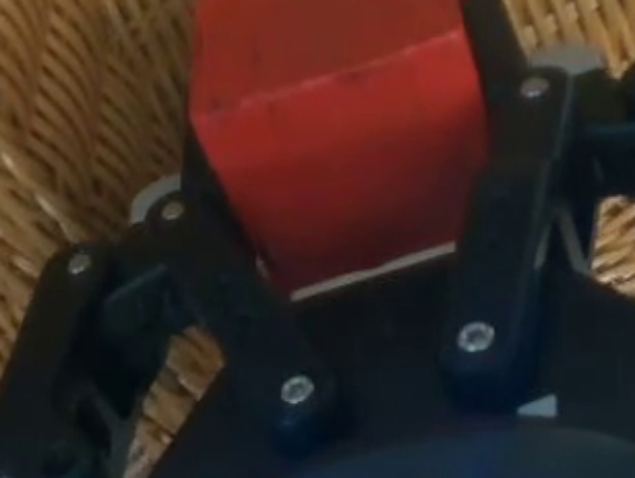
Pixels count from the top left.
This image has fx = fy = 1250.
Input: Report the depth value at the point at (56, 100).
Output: Approximately 27.3 centimetres.
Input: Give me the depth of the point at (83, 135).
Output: Approximately 28.2 centimetres.
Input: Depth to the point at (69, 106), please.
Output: Approximately 27.8 centimetres.
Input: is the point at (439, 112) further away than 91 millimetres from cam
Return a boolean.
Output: True
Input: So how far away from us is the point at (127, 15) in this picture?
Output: Approximately 30.3 centimetres.
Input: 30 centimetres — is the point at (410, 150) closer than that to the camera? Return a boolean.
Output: True
